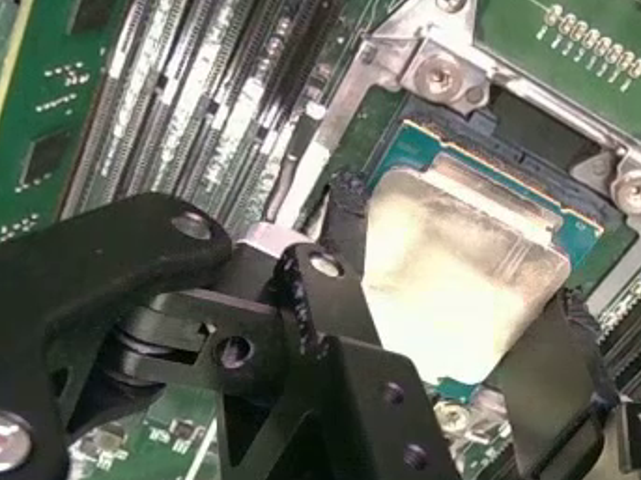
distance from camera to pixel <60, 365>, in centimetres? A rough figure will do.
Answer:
8 cm.
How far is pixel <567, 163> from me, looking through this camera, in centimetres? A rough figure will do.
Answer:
15 cm.
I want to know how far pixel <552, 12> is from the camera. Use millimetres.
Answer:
135 mm.
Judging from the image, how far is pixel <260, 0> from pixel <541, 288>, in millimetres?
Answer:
75 mm.
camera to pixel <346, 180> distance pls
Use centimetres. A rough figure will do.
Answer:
15 cm.
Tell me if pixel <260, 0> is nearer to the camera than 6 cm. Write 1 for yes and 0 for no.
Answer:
0
